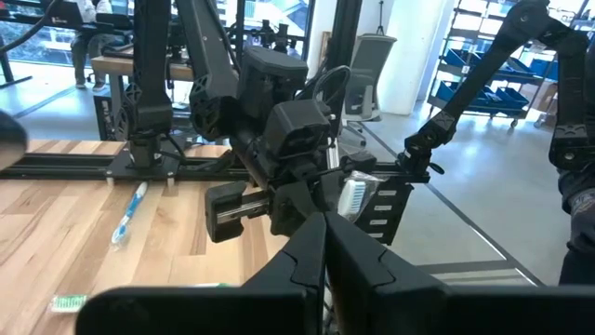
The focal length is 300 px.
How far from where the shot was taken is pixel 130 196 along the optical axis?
0.537 m

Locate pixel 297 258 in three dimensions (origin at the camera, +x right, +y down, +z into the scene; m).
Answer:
(0.000, 0.020, 0.070)

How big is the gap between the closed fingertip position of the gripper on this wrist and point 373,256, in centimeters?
3.9

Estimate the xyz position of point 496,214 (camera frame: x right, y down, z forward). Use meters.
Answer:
(1.562, 0.348, 2.361)

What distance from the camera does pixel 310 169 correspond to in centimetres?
29.6

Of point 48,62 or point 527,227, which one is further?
point 48,62

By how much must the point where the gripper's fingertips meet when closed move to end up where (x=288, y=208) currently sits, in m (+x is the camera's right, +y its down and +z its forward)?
(-0.020, 0.016, 0.166)

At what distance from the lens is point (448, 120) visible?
666mm

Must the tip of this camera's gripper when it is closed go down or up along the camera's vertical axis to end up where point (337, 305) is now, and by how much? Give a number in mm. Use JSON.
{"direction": "down", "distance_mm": 20}

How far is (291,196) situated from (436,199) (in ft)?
8.178

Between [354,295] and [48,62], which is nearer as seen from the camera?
[354,295]

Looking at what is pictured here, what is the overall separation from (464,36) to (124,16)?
4.296m

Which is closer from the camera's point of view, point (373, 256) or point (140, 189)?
point (373, 256)

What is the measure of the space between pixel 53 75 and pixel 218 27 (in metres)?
4.766

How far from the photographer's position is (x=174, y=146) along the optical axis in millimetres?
655

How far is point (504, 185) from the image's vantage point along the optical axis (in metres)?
2.859

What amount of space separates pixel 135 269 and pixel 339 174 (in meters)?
0.303

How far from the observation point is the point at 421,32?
3.976 meters

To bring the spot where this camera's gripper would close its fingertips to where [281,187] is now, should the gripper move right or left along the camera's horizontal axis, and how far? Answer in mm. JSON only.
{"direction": "left", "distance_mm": 26}

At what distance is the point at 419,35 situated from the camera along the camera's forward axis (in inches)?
157.18

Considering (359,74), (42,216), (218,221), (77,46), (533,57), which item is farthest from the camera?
(533,57)

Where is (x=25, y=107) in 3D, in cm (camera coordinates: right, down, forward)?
(-283.7, -65.2, 308.5)

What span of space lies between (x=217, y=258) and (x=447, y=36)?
4632 millimetres

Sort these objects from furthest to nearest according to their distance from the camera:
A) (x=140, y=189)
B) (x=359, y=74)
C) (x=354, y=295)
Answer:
(x=359, y=74)
(x=140, y=189)
(x=354, y=295)

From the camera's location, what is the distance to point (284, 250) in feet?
0.242

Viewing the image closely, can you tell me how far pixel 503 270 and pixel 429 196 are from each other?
83.5 cm

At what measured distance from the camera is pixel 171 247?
439 mm
